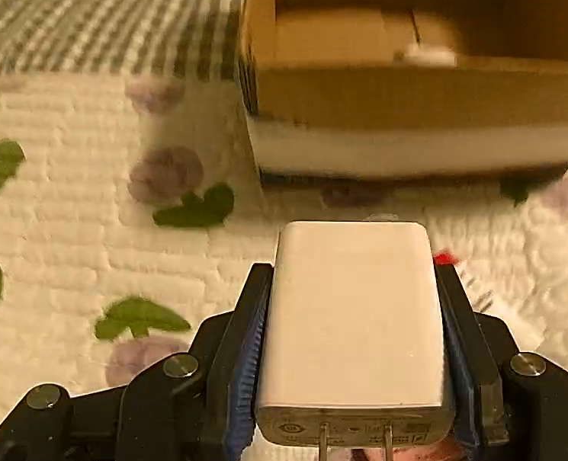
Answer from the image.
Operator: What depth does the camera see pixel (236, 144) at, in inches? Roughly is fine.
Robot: 12 in or so.
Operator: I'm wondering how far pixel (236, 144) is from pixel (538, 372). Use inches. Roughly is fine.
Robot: approx 10 in
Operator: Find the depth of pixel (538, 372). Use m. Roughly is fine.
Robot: Looks like 0.07 m.
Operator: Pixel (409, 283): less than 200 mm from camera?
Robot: Yes
